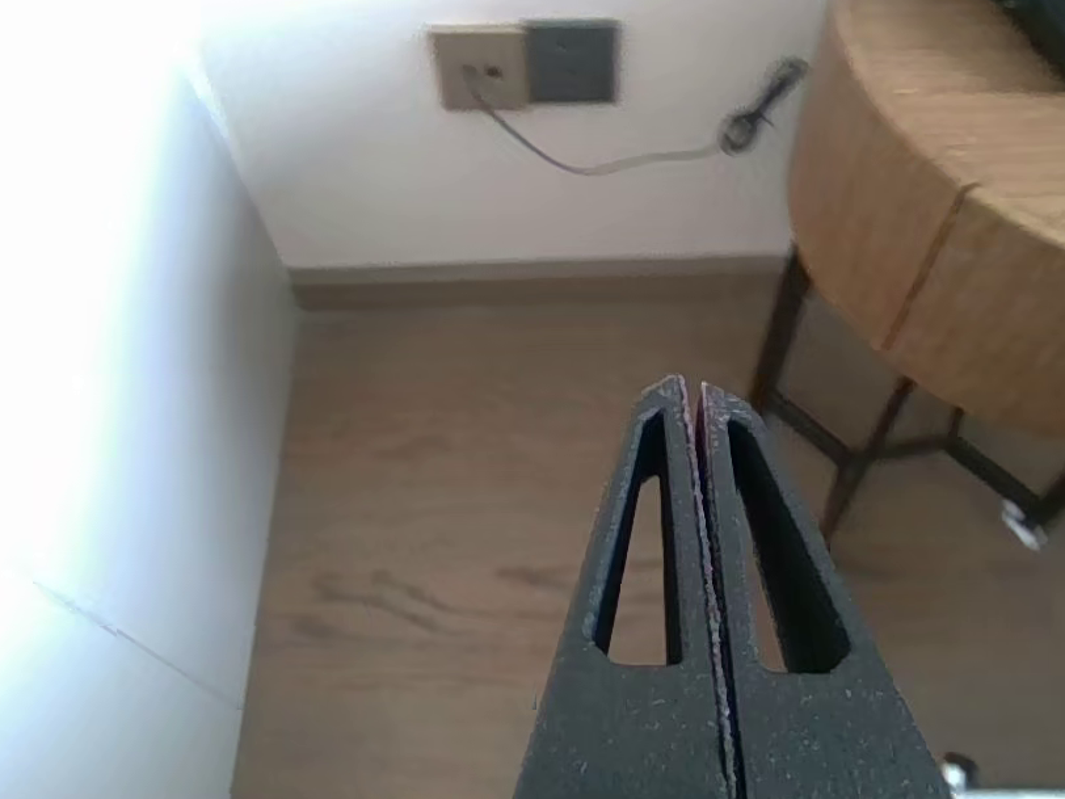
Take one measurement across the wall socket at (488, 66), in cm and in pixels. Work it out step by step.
Actual span ≈ 8.7 cm
Edge pixels: (435, 68), (526, 65)
Span in the image = √((526 − 435)² + (68 − 65)²) = 91 px
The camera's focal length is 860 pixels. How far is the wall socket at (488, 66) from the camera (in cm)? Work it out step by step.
Distance from the camera = focal length × actual span ÷ span in the image = 860 × 8.7 ÷ 91 = 82.2 cm
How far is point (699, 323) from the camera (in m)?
1.122
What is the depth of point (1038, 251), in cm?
43.4
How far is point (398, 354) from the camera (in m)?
1.091
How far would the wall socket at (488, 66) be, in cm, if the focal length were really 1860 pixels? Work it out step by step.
Distance from the camera = focal length × actual span ÷ span in the image = 1860 × 8.7 ÷ 91 = 177.8 cm
